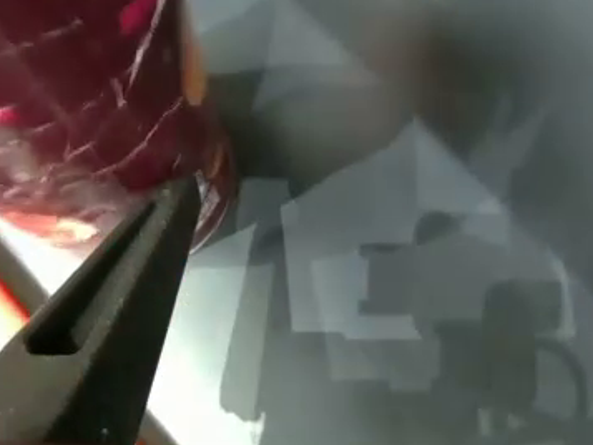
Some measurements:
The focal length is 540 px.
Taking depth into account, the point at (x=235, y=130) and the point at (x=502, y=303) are twelve centimetres apart.
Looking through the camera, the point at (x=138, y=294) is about nine centimetres away.
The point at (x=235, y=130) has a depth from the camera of twenty-one centimetres.
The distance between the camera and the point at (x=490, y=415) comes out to eighteen centimetres.
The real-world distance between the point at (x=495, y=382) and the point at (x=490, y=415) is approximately one centimetre.
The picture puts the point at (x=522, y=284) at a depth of twenty centimetres.
